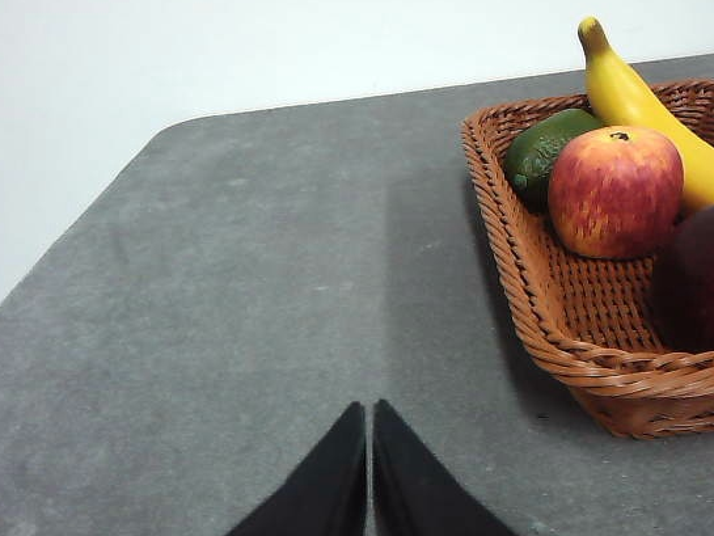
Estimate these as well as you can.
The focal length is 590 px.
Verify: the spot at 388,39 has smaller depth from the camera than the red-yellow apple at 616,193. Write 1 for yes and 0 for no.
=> 0
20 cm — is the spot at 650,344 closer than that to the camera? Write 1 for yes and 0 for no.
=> 0
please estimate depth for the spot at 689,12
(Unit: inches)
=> 25.7 in
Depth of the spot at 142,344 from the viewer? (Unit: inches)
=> 13.9 in
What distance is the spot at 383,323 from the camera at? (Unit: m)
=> 0.337 m
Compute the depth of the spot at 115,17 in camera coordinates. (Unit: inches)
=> 26.9 in
